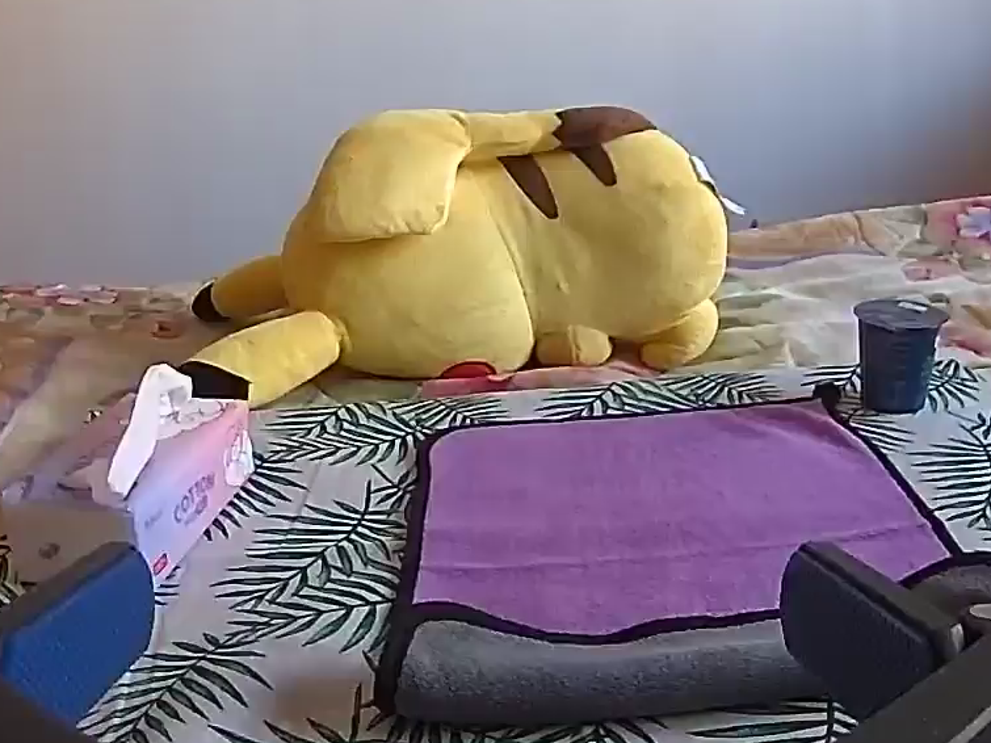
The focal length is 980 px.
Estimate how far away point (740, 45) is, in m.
1.749
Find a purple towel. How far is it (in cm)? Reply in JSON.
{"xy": [663, 511], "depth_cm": 52.5}
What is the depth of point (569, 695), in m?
0.364
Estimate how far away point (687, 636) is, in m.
0.399
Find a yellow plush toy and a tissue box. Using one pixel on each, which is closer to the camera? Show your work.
Yellow plush toy: pixel (504, 256), depth ≈ 80.2 cm
Tissue box: pixel (183, 471), depth ≈ 50.8 cm
Compare the depths: 50.8 < 80.2
Closer to the camera: tissue box
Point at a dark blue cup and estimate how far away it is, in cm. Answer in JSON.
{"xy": [898, 352], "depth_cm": 62.1}
